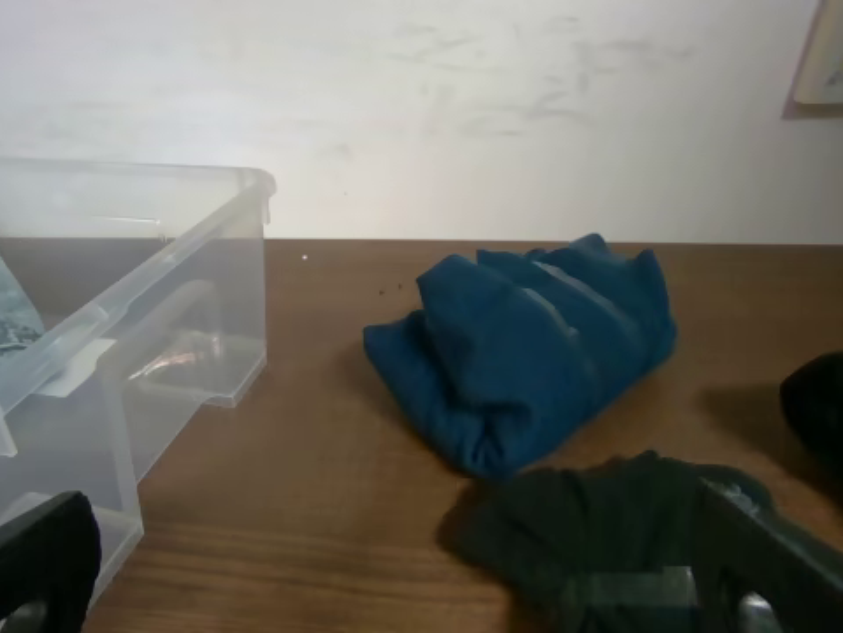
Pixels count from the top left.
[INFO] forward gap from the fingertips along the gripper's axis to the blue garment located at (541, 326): 204mm
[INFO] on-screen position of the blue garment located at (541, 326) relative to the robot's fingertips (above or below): above
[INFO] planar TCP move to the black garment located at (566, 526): right by 89mm and down by 122mm
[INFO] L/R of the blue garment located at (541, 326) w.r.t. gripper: right
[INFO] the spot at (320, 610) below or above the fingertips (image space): below
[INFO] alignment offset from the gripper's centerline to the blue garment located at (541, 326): right by 92mm and down by 61mm
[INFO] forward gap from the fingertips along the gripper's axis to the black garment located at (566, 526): 122mm
